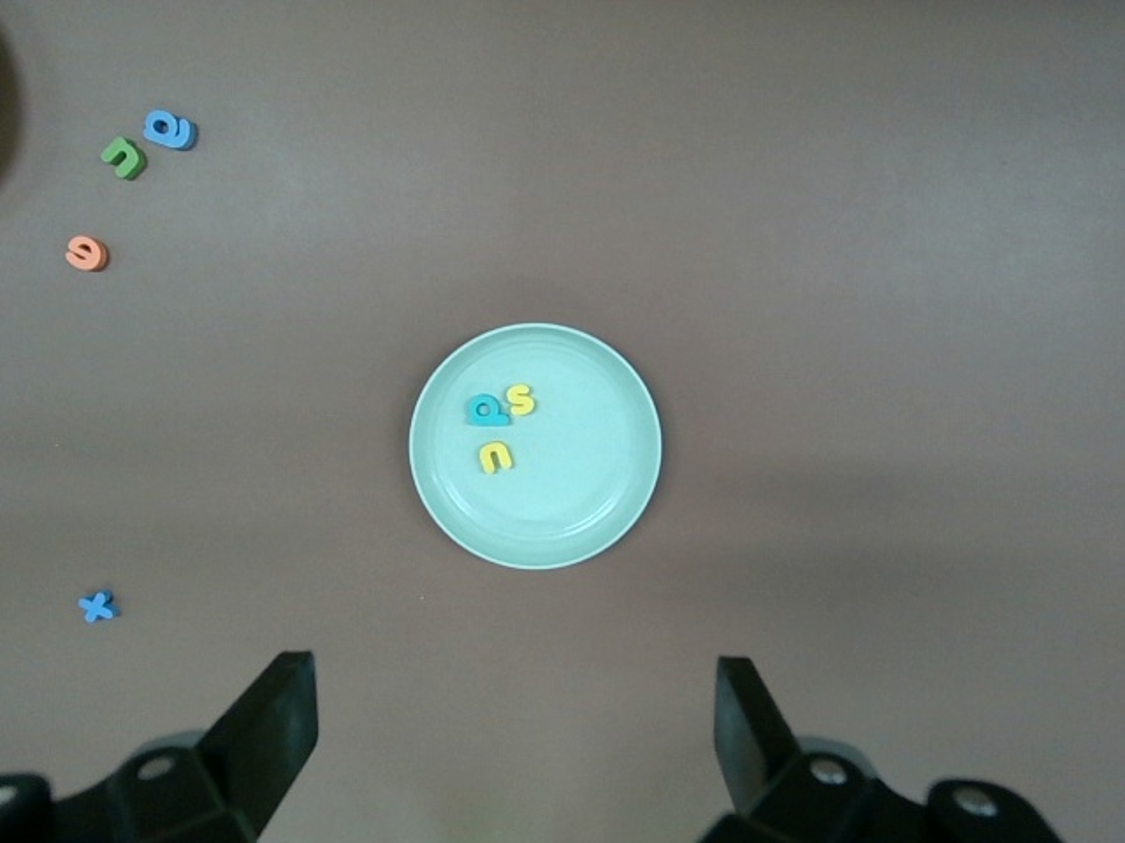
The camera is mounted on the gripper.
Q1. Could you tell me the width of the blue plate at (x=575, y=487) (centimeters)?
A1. 19.7

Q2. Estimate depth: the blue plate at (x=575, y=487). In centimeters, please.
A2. 56.3

